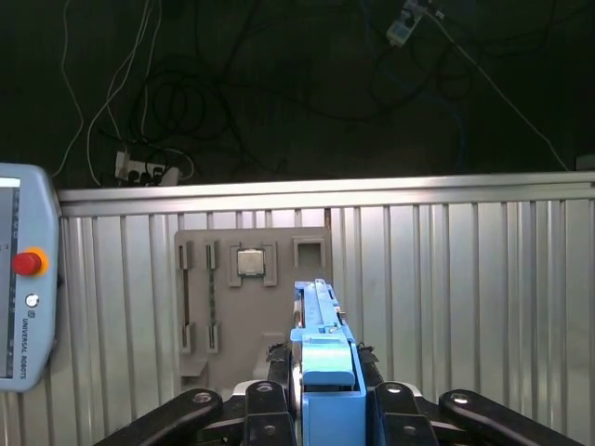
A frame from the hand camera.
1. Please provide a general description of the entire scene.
A black robotic gripper holds a blue object above a ribbed, silver-coloured work surface on which a grey plate rests. A control pendant with a red button is partly visible at the left edge. Beyond the work surface, cables and power strips lie in a dark area.
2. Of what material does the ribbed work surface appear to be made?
The ribbed work surface appears to be made of metal, likely aluminium.
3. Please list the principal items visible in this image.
Teach pendant, grey plate, silver square piece, blue object, gripper, cables, power strips
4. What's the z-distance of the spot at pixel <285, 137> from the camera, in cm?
about 131.3 cm
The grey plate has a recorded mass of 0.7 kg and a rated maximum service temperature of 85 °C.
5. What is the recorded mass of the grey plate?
The recorded mass of the grey plate is 0.7 kg.
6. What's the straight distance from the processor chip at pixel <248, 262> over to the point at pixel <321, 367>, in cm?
about 36.6 cm
